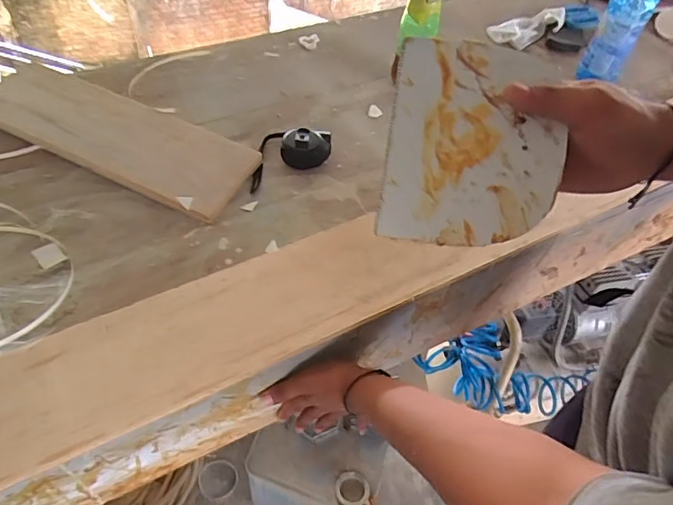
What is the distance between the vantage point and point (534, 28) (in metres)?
0.956

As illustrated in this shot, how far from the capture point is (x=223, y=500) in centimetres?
113.0

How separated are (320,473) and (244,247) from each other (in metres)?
0.498

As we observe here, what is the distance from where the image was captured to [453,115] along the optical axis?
36.0 centimetres

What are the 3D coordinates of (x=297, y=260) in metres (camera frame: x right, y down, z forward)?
(-0.046, 0.009, 0.546)

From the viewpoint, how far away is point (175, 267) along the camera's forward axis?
54.1 cm

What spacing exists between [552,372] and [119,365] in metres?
0.959

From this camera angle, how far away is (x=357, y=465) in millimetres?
878

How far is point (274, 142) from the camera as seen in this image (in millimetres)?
694

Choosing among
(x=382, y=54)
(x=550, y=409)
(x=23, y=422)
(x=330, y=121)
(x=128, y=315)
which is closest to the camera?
(x=23, y=422)

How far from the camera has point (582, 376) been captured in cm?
111.8

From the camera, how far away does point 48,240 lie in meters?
0.549

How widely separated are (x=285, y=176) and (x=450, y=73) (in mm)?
335

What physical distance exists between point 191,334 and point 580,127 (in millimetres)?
373

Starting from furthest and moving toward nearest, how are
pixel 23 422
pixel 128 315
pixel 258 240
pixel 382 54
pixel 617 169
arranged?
pixel 382 54, pixel 258 240, pixel 128 315, pixel 23 422, pixel 617 169

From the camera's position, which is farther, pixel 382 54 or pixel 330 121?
pixel 382 54

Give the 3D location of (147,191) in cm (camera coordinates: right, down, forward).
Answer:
(-24.5, -7.9, 60.9)

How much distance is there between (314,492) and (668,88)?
90.5cm

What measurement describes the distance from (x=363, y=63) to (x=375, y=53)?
0.038m

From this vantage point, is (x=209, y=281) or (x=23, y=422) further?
(x=209, y=281)

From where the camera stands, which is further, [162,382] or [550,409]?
[550,409]

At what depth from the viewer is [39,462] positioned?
0.380 metres

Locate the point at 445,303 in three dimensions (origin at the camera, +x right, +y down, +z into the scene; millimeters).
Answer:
(130, 62, 603)
